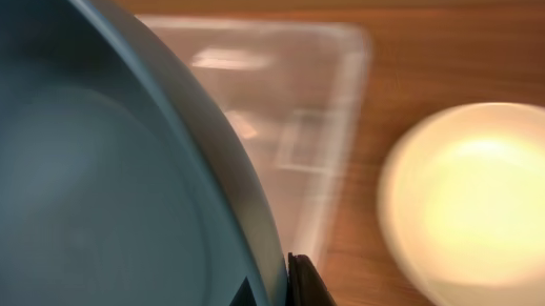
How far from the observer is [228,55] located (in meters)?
0.344

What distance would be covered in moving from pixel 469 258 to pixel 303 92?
26.0 centimetres

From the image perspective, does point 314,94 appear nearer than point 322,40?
No

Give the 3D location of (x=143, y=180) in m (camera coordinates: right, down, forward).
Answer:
(-0.048, 0.010, 0.131)

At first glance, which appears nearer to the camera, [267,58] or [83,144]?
[83,144]

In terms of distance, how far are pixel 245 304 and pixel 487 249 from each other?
0.323 metres

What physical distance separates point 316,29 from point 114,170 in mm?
223

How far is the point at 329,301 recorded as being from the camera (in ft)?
0.216

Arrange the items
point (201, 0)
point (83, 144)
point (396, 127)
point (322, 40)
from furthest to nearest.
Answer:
point (201, 0)
point (396, 127)
point (322, 40)
point (83, 144)

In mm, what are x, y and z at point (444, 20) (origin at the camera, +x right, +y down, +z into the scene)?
(223, -172, 423)

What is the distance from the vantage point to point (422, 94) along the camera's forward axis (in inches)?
15.31

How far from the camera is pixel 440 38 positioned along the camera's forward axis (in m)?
0.414

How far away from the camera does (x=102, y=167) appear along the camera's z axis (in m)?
0.135

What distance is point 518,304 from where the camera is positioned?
28.0cm

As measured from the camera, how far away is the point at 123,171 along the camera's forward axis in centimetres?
13.3

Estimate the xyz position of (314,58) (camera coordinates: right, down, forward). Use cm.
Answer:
(3.9, -8.7, 30.9)

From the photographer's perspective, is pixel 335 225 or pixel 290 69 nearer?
pixel 290 69

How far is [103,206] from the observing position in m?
0.138

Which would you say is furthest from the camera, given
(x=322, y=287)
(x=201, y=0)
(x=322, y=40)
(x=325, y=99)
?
(x=201, y=0)

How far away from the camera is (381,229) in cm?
34.0

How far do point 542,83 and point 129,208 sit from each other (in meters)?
0.427

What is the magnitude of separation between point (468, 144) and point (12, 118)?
0.362 meters
